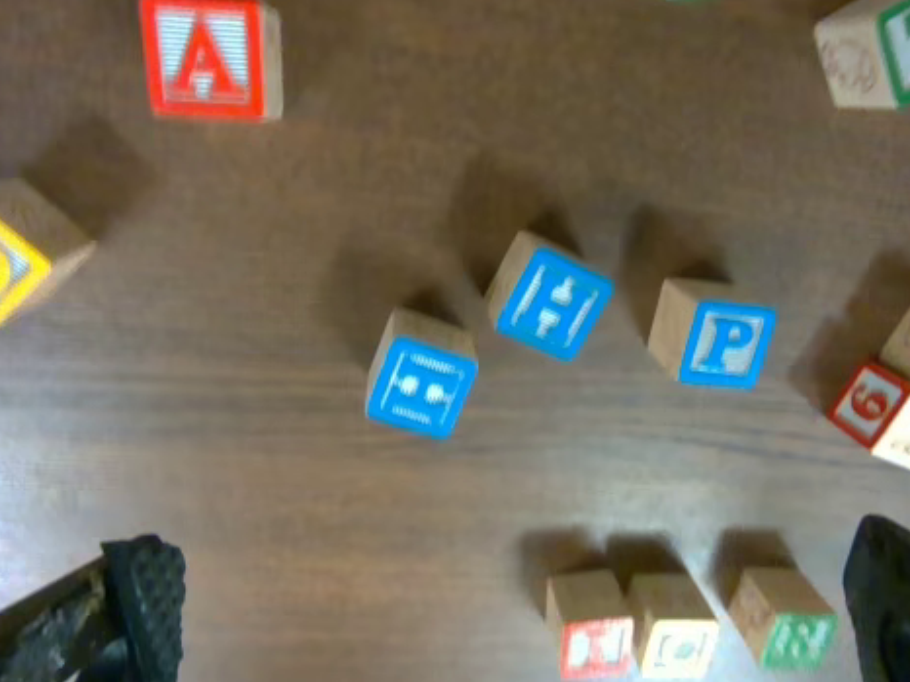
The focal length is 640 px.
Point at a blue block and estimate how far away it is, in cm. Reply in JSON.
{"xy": [731, 333], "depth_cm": 21.8}
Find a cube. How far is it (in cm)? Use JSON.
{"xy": [899, 45], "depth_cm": 19.0}
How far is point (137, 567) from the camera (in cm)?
8.0
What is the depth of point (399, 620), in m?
0.284
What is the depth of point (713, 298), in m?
0.217
